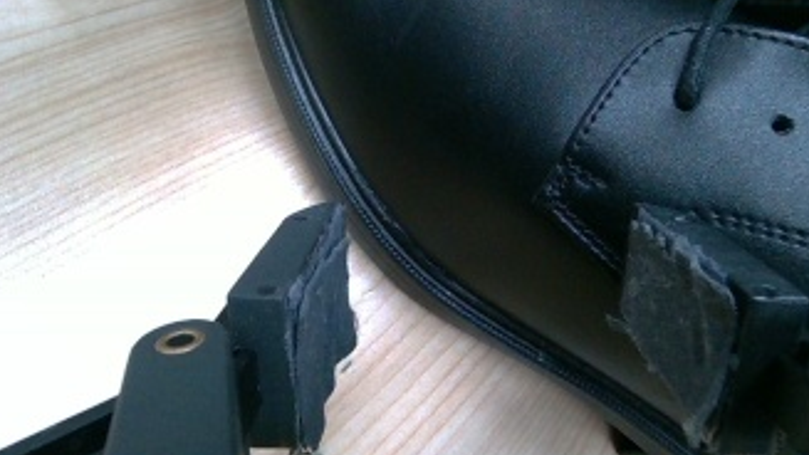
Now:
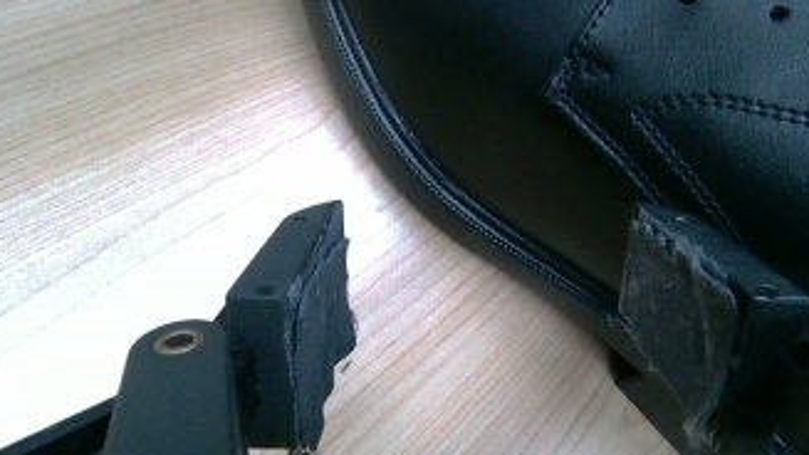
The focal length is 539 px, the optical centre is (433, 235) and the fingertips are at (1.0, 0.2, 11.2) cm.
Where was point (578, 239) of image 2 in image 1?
[573, 336]
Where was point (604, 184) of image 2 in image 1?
[602, 292]
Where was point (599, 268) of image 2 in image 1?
[598, 360]
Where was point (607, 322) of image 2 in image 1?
[603, 405]
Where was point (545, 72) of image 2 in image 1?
[537, 177]
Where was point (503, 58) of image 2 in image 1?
[490, 157]
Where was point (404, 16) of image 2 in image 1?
[380, 105]
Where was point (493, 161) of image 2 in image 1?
[483, 256]
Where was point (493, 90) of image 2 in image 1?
[481, 189]
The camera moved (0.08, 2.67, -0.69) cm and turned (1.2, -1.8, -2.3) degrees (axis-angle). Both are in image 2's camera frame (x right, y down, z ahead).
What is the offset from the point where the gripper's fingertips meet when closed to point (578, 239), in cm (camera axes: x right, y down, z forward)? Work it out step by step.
Same point in image 1: (573, 336)
Lens distortion: small
Corrected for the turn = (573, 336) rotated by (-1.2, 1.8, 2.3) degrees = (587, 355)
Parallax in y = 355 - 239 = 116 px
Pixels from centre = 355 - 235 = 120 px
Depth = (focal length * move down - pixels from centre * move ahead) / parallax = (539 * 2.67 - 120 * (-0.69)) / 116 = (1439.13 - (-82.8)) / 116 = 1521.93 / 116 = 13.1 cm
Right of the camera = (x - centre x) * depth / focal length = (578 - 433) * 13.1 / 539 = 3.5 cm
Down from the camera = (y - centre y) * depth / focal length = (239 - 235) * 13.1 / 539 = 0.1 cm
From the fingertips = (right, down, depth) - fingertips = (3.5, 0.1, 13.1) - (1.0, 0.2, 11.2) = (2.5, -0.1, 1.9) cm
Would closing now pinch that exact spot? no
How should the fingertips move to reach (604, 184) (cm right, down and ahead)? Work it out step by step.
Same point in image 1: (602, 292)
Lens distortion: small
Corrected for the turn = (602, 292) rotated by (-1.2, 1.8, 2.3) degrees = (619, 311)
Parallax in y = 311 - 184 = 127 px
Pixels from centre = 311 - 235 = 76 px
Depth = (focal length * move down - pixels from centre * move ahead) / parallax = (539 * 2.67 - 76 * (-0.69)) / 127 = (1439.13 - (-52.44)) / 127 = 1491.57 / 127 = 11.7 cm
Right of the camera = (x - centre x) * depth / focal length = (604 - 433) * 11.7 / 539 = 3.7 cm
Down from the camera = (y - centre y) * depth / focal length = (184 - 235) * 11.7 / 539 = -1.1 cm
From the fingertips = (right, down, depth) - fingertips = (3.7, -1.1, 11.7) - (1.0, 0.2, 11.2) = (2.7, -1.3, 0.5) cm
Would closing now pinch that exact spot? maybe
